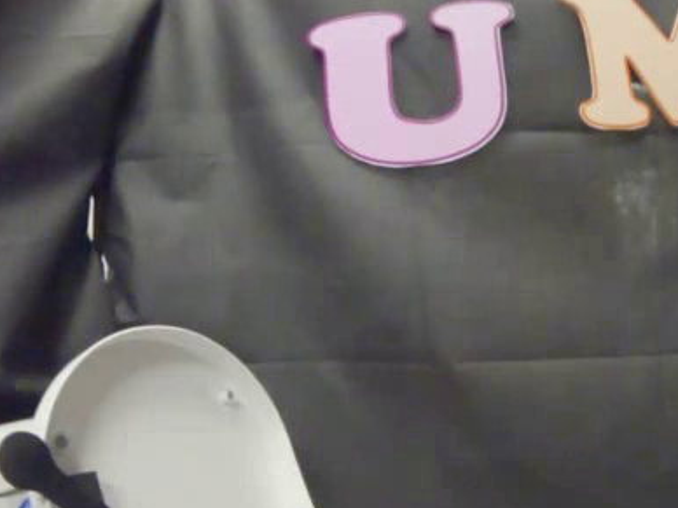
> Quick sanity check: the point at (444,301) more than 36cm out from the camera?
yes
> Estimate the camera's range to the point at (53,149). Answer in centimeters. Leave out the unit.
72.6
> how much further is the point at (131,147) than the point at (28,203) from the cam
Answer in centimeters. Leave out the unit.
19.1
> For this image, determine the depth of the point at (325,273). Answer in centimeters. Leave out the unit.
79.9
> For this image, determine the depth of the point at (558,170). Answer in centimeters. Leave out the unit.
72.8
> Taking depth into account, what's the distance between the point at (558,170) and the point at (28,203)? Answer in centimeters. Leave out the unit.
70.4
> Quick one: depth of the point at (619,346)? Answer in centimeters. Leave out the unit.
68.3
